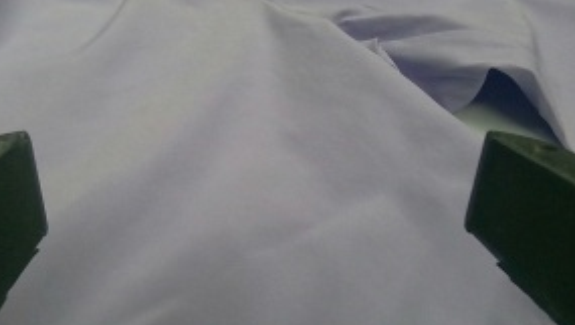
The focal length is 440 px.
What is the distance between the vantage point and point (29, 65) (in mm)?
180

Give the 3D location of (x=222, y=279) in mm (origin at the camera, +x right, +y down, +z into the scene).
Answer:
(-19, 34, 125)

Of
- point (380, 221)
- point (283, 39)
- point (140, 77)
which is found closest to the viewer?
point (380, 221)

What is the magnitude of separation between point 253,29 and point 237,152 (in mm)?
85

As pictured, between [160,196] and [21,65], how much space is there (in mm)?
99

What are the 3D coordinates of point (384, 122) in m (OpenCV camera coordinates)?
(0.038, -0.016, 0.183)

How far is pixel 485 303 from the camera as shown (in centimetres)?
13.3

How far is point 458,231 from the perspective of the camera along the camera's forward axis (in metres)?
0.150

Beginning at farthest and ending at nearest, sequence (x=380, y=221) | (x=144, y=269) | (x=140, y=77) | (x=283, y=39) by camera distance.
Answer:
(x=283, y=39)
(x=140, y=77)
(x=380, y=221)
(x=144, y=269)

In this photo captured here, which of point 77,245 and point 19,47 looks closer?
point 77,245

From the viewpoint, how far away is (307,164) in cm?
16.2

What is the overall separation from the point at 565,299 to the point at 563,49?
0.685 ft

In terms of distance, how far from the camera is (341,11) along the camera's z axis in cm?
24.0

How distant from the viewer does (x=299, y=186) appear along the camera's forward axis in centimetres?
15.4

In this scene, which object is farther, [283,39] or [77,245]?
[283,39]

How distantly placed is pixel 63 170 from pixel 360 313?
10.7 cm

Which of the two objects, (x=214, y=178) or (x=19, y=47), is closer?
(x=214, y=178)

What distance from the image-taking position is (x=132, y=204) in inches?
5.46

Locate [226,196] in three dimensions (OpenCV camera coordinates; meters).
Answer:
(-0.021, 0.012, 0.146)

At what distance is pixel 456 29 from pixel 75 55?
7.51 inches

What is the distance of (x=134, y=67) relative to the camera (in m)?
0.187

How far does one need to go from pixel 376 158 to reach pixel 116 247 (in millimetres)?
98

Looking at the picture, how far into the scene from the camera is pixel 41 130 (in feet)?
0.509
